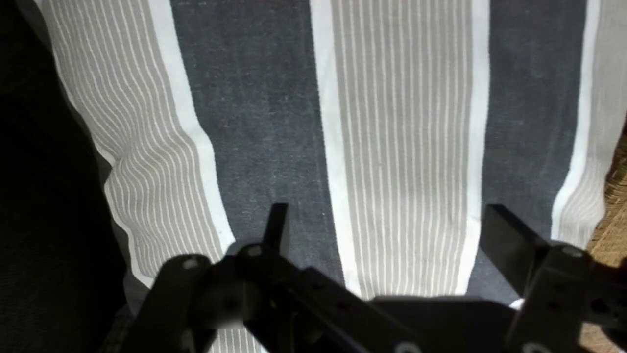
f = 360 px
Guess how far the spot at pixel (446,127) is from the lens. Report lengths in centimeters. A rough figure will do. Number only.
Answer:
21
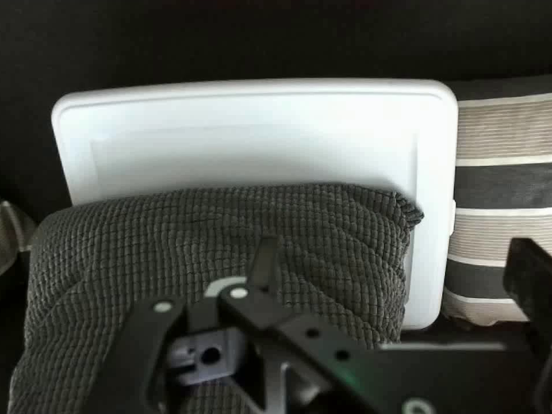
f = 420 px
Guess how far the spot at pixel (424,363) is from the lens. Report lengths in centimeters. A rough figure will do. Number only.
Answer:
9
